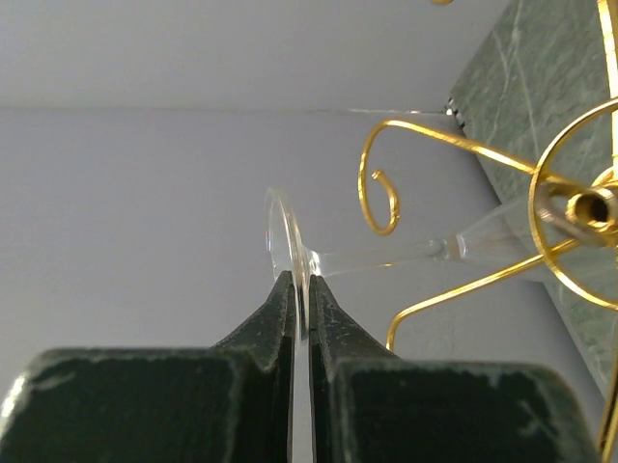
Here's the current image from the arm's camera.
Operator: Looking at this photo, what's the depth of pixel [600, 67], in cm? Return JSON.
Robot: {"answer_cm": 39.8}
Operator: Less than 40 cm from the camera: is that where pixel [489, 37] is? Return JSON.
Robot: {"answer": false}
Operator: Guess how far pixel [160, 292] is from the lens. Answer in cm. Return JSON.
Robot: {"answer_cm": 40.0}
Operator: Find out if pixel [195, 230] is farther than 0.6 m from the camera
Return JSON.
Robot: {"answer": false}
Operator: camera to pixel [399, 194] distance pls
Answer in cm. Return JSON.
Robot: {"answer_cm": 54.3}
